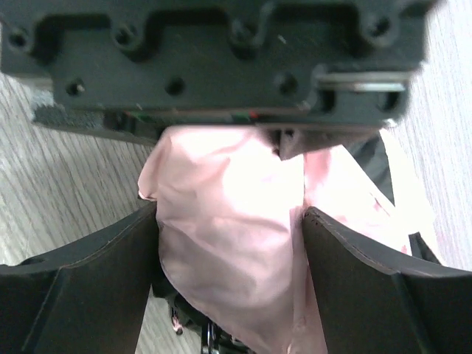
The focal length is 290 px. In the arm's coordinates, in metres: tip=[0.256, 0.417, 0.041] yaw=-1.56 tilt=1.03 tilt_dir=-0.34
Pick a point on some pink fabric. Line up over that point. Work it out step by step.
Pink fabric: at (233, 202)
Where the gripper would land: (231, 211)
Offset right in the picture ≈ -0.020 m
Offset up in the picture ≈ 0.006 m
Picture right, in the arm's axes = (cos(yaw), sin(yaw)) = (cos(-1.56), sin(-1.56)) = (0.011, -1.000)
Picture up, in the arm's axes = (-sin(yaw), cos(yaw)) = (1.000, 0.011)
Move = offset right · picture right + offset up · picture up = -0.020 · (0.011, -1.000) + 0.006 · (1.000, 0.011) = (0.006, 0.020) m
Target = tip + move = (0.256, 0.417) + (0.006, 0.020) = (0.262, 0.437) m
Length of the move = √(0.006² + 0.020²) = 0.021 m
Lined up before the move (within 0.02 m)? 0.021 ≥ 0.02, so no
